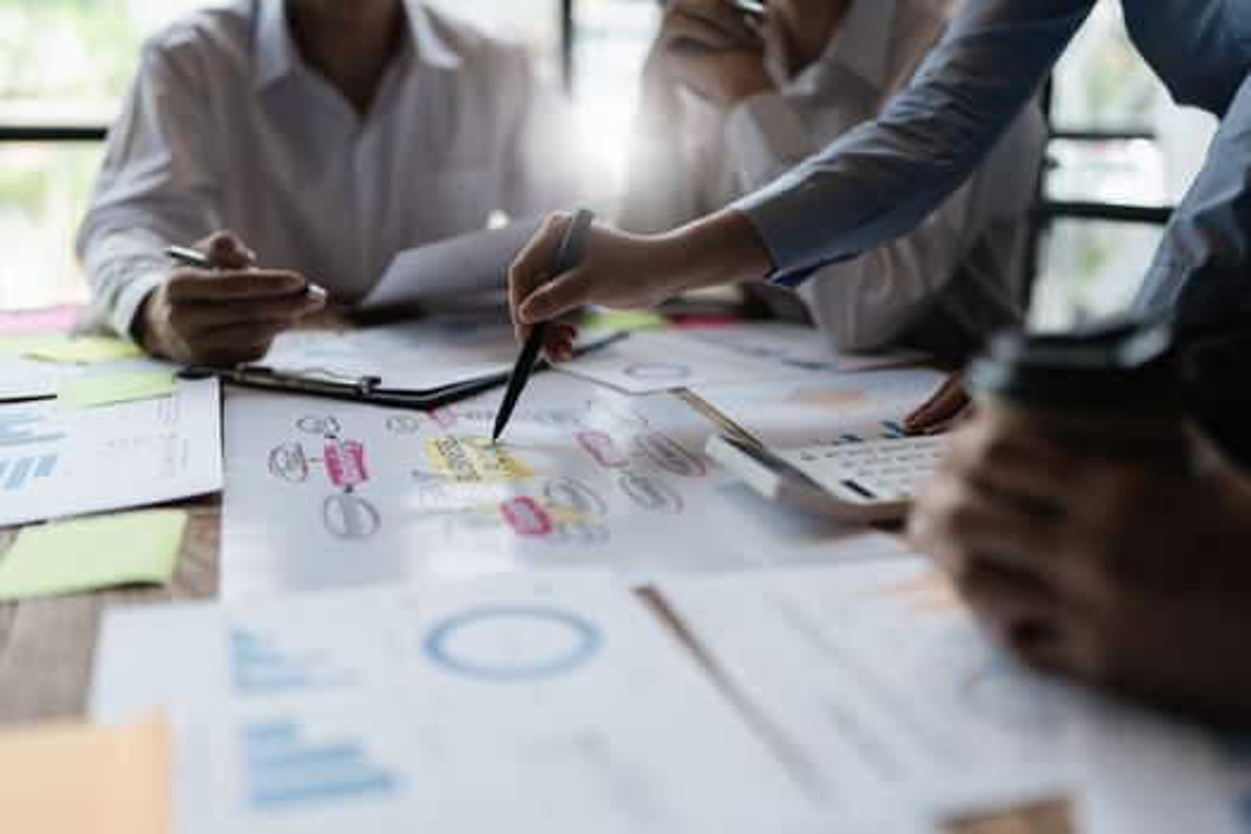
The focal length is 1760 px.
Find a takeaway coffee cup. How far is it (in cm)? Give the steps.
Pixel: (1087, 391)
Edge pixels: (971, 370), (1178, 408)
Span in pixels = √((1178 − 971)² + (408 − 370)²) = 210 px
True span ≈ 8.4 cm
Depth = focal length × true span ÷ span in pixels = 1760 × 8.4 ÷ 210 = 70.4 cm
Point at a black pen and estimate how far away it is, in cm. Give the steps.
Pixel: (542, 327)
Edge pixels: (492, 442), (587, 210)
Span in pixels = √((587 − 492)² + (442 − 210)²) = 251 px
True span ≈ 14.9 cm
Depth = focal length × true span ÷ span in pixels = 1760 × 14.9 ÷ 251 = 104.5 cm
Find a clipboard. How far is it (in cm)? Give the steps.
Pixel: (370, 382)
Edge pixels: (184, 377), (627, 334)
Span in pixels = √((627 − 184)² + (377 − 334)²) = 445 px
True span ≈ 28.2 cm
Depth = focal length × true span ÷ span in pixels = 1760 × 28.2 ÷ 445 = 111.5 cm
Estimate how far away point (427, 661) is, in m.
0.73
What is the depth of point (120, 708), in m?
0.70
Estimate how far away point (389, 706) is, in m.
0.70
